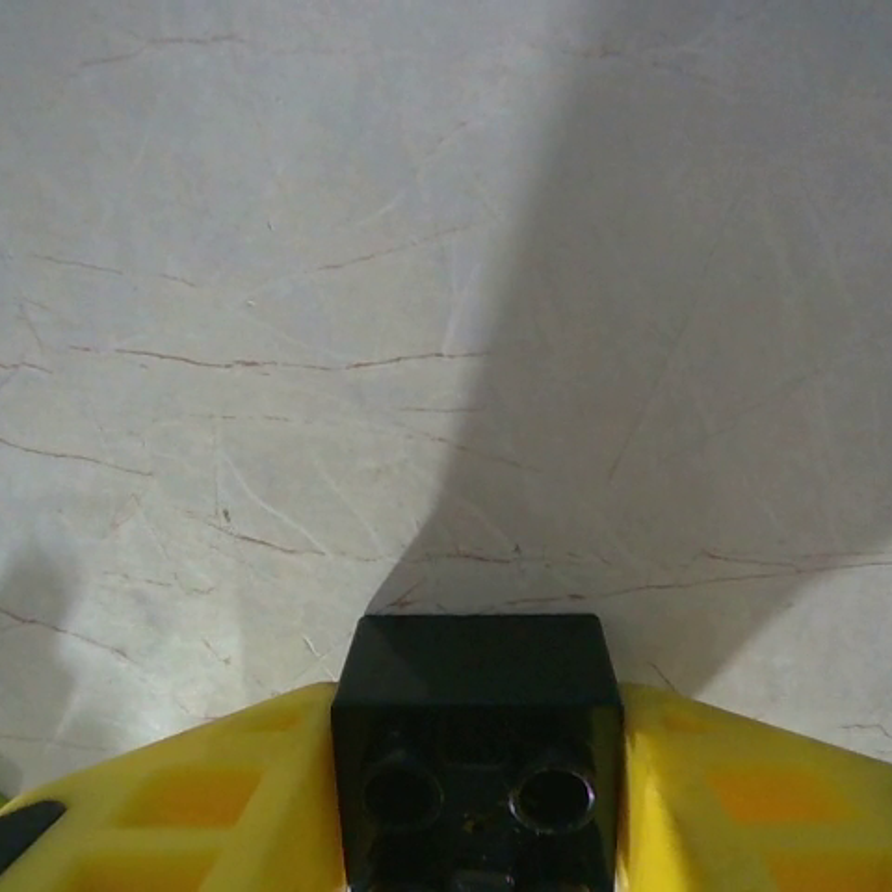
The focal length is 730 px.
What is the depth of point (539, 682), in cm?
8.0
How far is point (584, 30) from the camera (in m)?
0.075
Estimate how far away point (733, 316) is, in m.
0.084
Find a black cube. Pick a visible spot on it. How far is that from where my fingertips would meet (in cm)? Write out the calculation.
Where the fingertips would meet: at (478, 724), depth ~ 9.3 cm
Black cube: at (476, 725), depth ~ 7.7 cm
Forward = object depth - fingertip depth = 7.7 - 9.3 = -1.6 cm
Right of the fingertips ~ 0.0 cm
Down from the fingertips ~ -0.6 cm
Distance = sqrt(forward**2 + right**2 + down**2) = sqrt((-1.6)**2 + 0.0**2 + (-0.6)**2) = 1.7 cm
